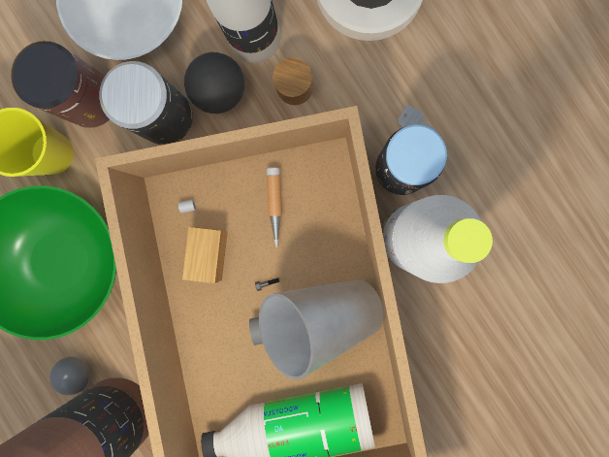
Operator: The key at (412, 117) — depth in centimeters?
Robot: About 71.5 cm.
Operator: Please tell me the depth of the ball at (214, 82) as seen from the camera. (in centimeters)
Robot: About 66.3 cm.
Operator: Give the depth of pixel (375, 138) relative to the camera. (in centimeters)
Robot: About 72.0 cm.
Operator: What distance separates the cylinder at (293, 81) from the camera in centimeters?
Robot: About 68.1 cm.
